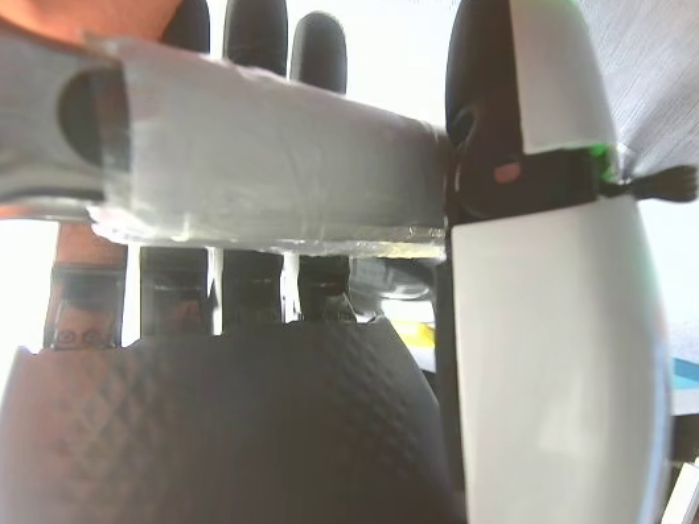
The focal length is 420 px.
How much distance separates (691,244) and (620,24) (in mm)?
138

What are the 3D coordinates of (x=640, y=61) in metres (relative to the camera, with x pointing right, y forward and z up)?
(0.095, 0.138, 0.066)

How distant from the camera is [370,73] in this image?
173 mm

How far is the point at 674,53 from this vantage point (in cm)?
13.2

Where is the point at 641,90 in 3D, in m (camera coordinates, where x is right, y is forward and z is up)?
(0.102, 0.147, 0.060)

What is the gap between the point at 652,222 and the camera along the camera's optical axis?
0.208m

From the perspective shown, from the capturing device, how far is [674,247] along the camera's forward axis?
220 mm

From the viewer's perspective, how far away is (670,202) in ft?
0.630

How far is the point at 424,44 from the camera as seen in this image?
0.505ft

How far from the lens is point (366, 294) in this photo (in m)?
0.426

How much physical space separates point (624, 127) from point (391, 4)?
3.94 inches

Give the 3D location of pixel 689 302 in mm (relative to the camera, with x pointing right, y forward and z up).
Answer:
(213, 265, -26)

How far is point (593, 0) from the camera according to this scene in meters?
0.125

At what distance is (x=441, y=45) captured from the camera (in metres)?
0.152
